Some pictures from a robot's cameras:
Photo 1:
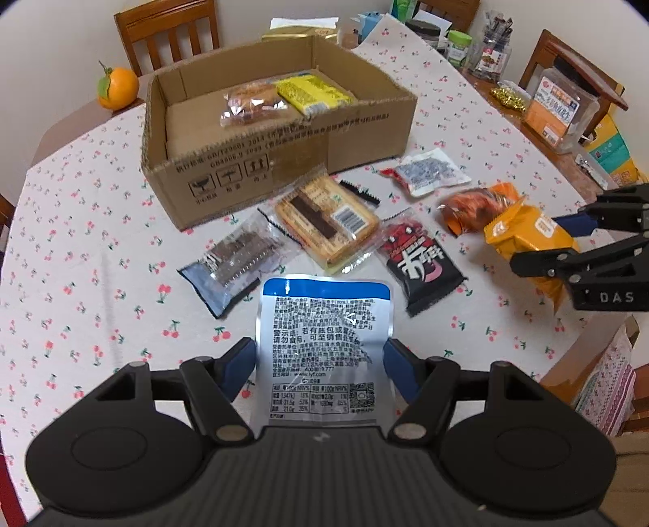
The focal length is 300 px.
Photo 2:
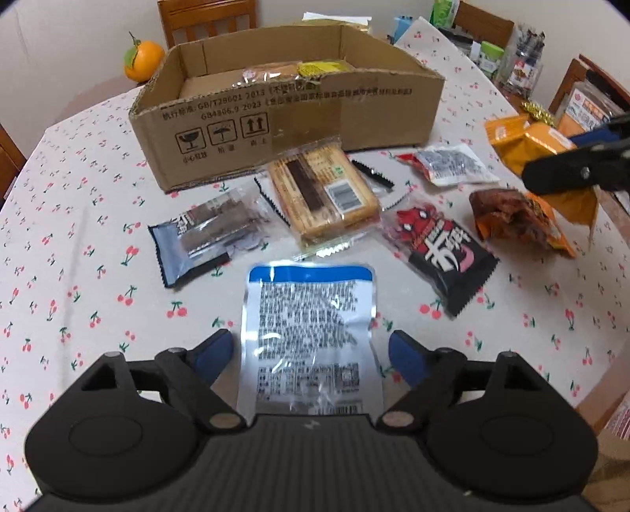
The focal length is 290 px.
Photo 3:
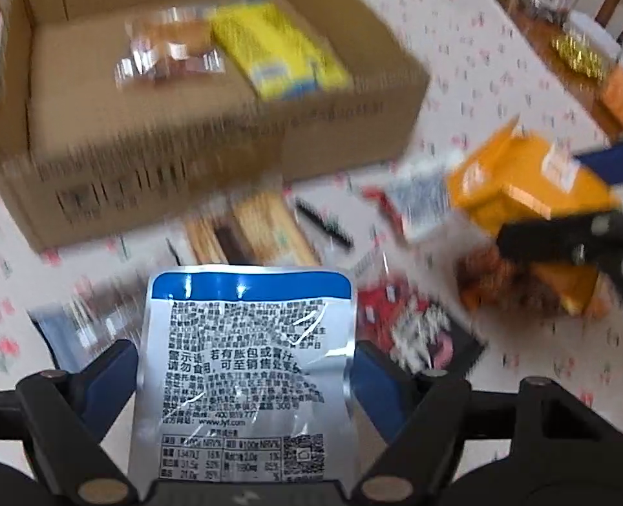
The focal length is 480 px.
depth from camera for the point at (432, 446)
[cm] 7.4 centimeters.
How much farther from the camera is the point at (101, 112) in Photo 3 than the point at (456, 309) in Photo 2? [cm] 14.3 centimeters.
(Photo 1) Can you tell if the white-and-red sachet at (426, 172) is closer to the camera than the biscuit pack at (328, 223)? Nope.
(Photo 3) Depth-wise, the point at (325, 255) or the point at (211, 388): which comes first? The point at (211, 388).
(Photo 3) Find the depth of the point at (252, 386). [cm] 14.3 centimeters.
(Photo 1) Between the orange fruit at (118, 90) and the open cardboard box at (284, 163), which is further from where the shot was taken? The orange fruit.
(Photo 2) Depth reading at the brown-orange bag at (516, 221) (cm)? 18.2 centimeters.
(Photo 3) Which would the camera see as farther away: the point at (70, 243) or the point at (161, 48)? The point at (161, 48).
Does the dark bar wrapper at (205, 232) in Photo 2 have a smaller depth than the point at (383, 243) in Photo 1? Yep.
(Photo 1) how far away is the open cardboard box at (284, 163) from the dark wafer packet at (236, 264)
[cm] 9.7 centimeters.
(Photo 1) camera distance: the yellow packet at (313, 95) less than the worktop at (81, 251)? Nope.
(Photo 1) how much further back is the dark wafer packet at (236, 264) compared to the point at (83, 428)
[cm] 18.0 centimeters.
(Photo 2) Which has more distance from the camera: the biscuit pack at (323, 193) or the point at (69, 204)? The point at (69, 204).
